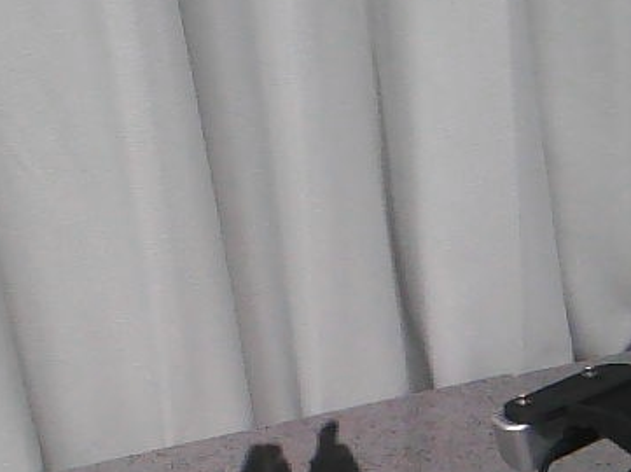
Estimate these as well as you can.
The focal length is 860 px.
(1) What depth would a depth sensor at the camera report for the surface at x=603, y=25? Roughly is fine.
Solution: Approximately 72 centimeters.
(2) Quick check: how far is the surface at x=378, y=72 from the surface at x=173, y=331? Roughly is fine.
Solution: Approximately 25 centimeters.
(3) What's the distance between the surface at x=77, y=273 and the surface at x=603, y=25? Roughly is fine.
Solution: Approximately 46 centimeters.
